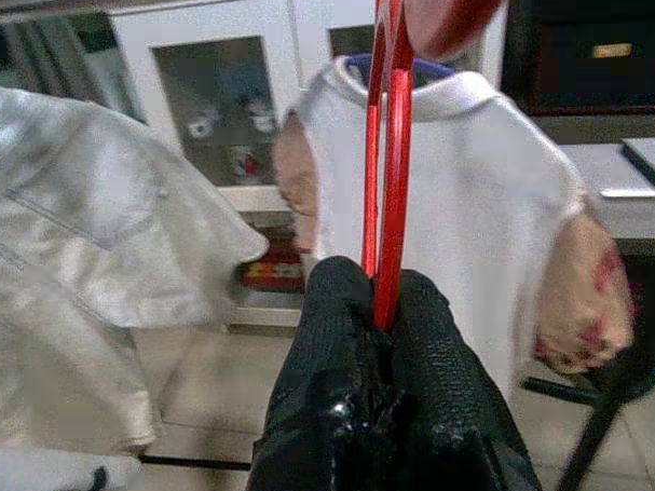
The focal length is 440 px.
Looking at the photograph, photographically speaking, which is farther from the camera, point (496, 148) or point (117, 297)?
point (117, 297)

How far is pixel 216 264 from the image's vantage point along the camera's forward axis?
0.723 m

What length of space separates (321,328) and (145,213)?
0.595m

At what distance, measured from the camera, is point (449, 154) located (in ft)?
1.311

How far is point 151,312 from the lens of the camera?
25.16 inches

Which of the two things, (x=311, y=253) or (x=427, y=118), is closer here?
(x=427, y=118)

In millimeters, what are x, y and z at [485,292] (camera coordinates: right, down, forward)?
(151, 46, 421)

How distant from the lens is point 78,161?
545mm

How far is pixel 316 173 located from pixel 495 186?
0.805 ft

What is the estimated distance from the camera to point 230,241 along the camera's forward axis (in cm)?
71.9

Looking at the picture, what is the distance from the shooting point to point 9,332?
526mm

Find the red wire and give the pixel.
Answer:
(387, 151)

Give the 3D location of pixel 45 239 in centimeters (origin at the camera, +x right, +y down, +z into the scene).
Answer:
(-34.7, -0.8, 54.3)

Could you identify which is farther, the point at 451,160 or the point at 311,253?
the point at 311,253

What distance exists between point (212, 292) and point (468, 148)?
1.566 feet

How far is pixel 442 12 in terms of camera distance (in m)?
0.055

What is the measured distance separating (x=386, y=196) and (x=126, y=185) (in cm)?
58.9

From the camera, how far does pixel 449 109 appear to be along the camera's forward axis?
37.6cm
